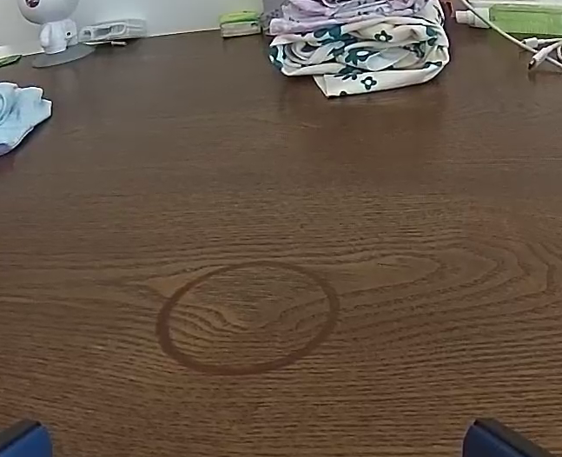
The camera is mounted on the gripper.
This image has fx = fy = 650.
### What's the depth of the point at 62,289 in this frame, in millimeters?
Around 313 mm.

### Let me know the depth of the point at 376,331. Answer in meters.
Around 0.257 m.

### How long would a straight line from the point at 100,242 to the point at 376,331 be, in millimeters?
Around 170 mm.

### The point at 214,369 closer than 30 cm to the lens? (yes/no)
Yes.

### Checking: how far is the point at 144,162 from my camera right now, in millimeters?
Around 446 mm.

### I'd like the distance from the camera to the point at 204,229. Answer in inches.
Around 13.7 in.

